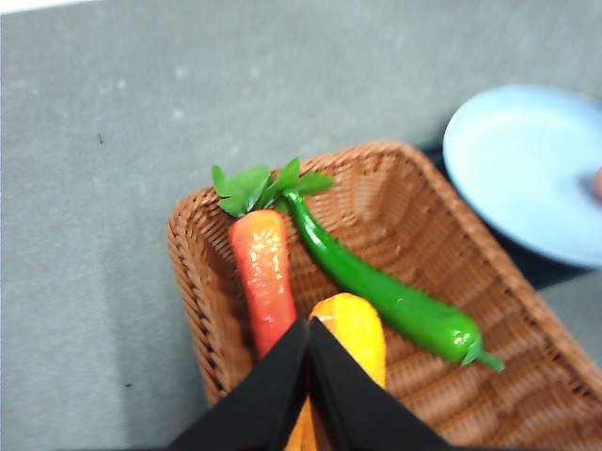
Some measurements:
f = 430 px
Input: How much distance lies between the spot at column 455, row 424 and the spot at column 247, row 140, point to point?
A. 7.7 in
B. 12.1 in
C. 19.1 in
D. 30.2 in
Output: B. 12.1 in
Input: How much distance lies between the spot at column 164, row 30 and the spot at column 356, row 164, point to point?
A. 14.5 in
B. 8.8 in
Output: A. 14.5 in
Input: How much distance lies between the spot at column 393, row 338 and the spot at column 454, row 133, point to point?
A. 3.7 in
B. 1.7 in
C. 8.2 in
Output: C. 8.2 in
